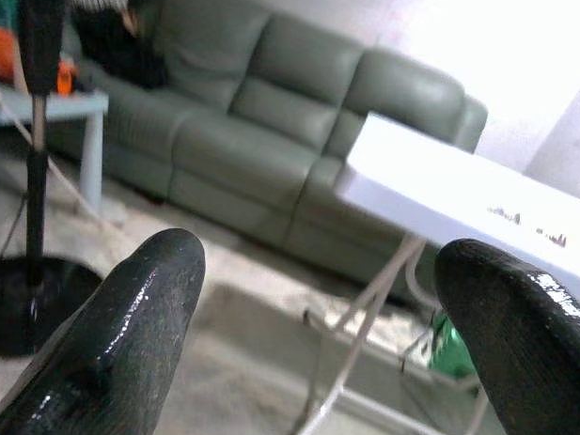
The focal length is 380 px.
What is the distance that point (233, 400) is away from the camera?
952 millimetres

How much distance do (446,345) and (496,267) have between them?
130.9 centimetres

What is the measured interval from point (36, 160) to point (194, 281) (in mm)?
928

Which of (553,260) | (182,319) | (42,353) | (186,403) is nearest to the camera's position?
(42,353)

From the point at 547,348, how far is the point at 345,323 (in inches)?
39.99

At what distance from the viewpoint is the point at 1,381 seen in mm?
813

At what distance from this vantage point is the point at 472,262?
8.6 cm

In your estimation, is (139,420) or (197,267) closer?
(139,420)

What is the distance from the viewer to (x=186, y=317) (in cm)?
9.1

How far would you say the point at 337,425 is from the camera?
0.983 meters

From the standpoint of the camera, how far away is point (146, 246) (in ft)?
0.277

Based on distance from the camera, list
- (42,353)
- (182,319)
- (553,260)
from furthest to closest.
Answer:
(553,260) > (182,319) > (42,353)

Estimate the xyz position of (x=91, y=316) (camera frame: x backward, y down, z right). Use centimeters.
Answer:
(-6.2, 1.6, -3.2)

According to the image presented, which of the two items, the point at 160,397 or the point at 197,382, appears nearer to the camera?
the point at 160,397

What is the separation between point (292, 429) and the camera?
3.076 ft

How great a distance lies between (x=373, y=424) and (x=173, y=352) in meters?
1.105

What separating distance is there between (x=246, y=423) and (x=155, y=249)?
3.166ft

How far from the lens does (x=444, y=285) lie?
9.7 centimetres

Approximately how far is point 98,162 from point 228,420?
92.3 centimetres

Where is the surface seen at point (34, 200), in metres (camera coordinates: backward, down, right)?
(-0.871, -0.038, -0.578)

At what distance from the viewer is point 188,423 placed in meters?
0.869

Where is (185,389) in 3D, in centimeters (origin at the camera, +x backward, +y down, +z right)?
(-93.5, 41.9, -25.3)

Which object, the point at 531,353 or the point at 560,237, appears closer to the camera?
the point at 531,353
